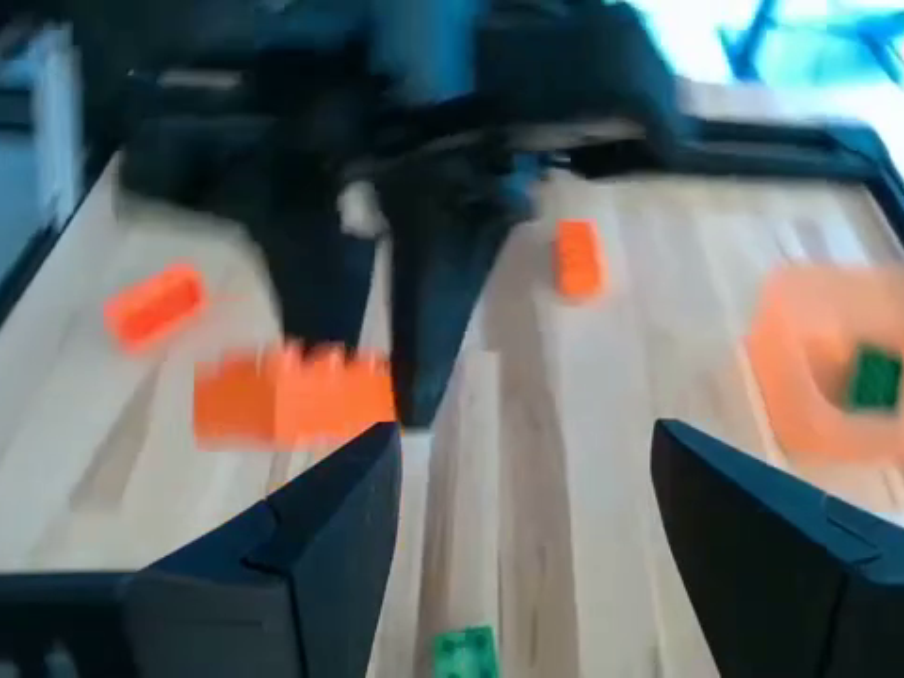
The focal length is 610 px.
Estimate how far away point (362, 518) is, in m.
0.079
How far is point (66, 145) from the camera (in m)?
0.503
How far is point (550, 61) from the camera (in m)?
0.154
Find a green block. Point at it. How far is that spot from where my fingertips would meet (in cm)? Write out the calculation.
Where the fingertips would meet: pixel (536, 443), depth ~ 10.9 cm
Green block: pixel (462, 650), depth ~ 30.4 cm
Forward = object depth - fingertip depth = 30.4 - 10.9 = 19.5 cm
Right of the fingertips ~ -1.8 cm
Down from the fingertips ~ 13.7 cm
Distance = sqrt(forward**2 + right**2 + down**2) = sqrt(19.5**2 + (-1.8)**2 + 13.7**2) = 23.9 cm
